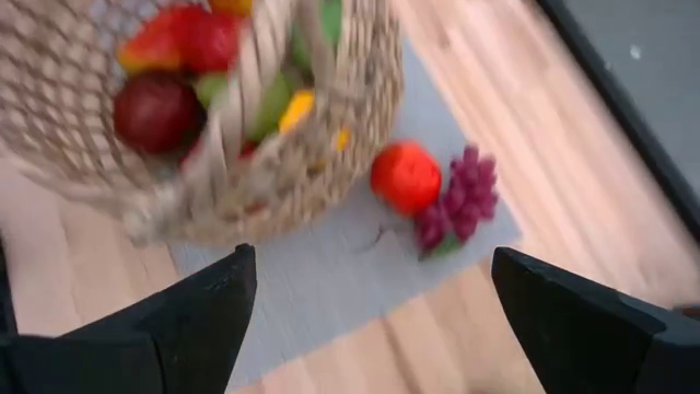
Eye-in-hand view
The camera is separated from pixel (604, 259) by 16.2 inches.
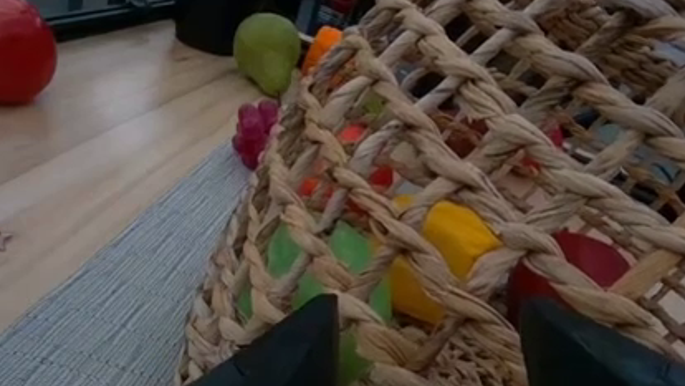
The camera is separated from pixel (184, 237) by 14.0 inches.
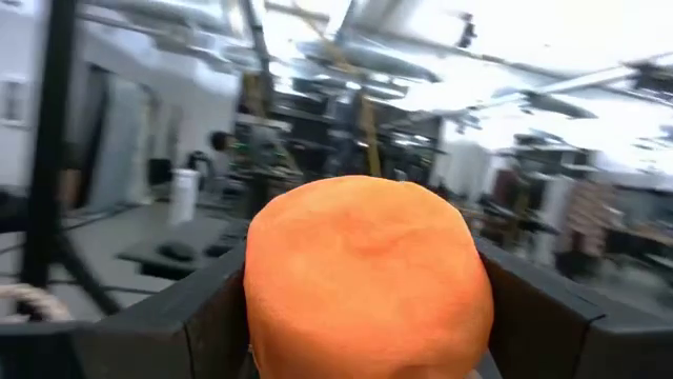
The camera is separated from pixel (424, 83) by 190.9 inches.
